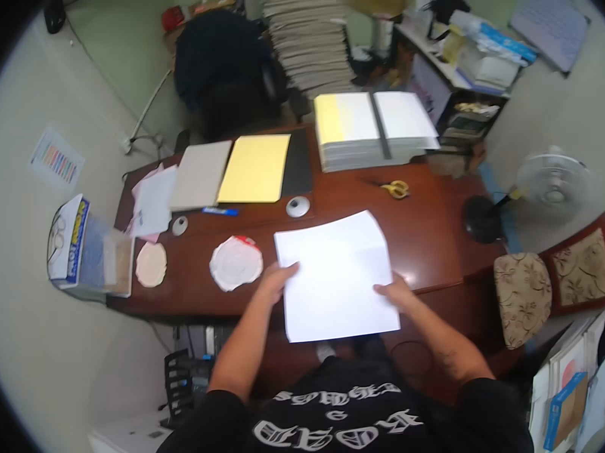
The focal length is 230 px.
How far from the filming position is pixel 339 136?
1.959ft

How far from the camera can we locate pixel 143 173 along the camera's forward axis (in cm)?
90.3

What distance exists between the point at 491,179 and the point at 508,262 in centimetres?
77.4

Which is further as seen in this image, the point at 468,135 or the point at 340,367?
the point at 468,135

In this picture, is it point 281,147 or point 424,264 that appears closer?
point 424,264

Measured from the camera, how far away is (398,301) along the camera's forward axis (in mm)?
477

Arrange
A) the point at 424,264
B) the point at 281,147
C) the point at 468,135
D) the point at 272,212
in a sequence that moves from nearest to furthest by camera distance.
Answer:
1. the point at 424,264
2. the point at 272,212
3. the point at 281,147
4. the point at 468,135

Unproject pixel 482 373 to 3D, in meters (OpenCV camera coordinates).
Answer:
(0.305, 0.256, 0.247)

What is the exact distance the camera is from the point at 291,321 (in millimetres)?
522

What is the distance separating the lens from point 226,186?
0.775 metres

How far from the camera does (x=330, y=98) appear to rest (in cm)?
65.3

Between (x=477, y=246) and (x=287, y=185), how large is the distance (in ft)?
4.469

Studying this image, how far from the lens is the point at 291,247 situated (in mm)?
626

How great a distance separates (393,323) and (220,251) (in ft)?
1.748

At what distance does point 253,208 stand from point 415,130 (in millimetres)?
550

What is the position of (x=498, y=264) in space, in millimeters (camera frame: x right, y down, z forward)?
(913, 177, 789)

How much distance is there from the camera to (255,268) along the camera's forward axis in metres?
0.654

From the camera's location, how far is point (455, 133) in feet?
4.287

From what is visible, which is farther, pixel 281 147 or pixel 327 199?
pixel 281 147

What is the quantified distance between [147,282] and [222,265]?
0.338 m

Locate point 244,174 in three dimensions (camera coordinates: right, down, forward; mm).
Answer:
(-205, -182, 781)

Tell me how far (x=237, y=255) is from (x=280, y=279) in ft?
0.644

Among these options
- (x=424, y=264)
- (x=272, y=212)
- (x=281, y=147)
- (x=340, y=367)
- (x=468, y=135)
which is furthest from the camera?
(x=468, y=135)
